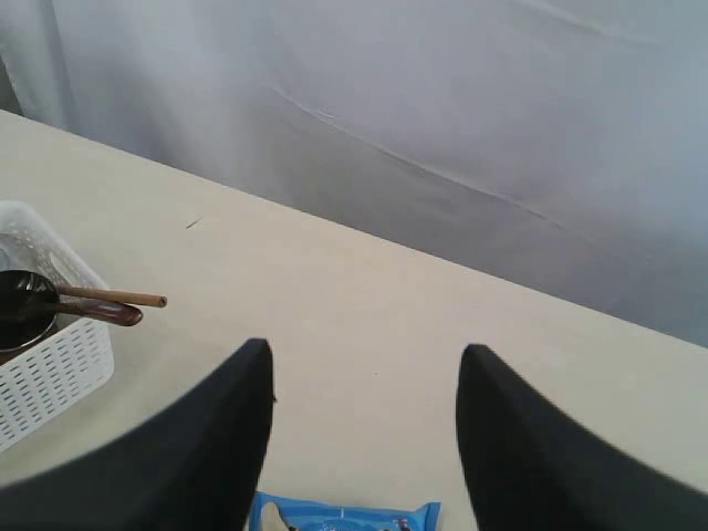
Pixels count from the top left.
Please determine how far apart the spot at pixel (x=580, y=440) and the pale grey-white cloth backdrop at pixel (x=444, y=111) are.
74.5 centimetres
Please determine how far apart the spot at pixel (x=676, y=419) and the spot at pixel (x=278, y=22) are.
70.4 centimetres
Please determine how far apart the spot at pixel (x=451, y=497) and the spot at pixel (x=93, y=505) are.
39.3 centimetres
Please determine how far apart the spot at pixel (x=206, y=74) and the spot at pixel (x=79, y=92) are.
33.2 centimetres
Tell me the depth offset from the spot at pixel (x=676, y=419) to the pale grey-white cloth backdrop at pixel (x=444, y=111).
31.2 centimetres
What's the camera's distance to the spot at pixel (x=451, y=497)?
40.1 centimetres
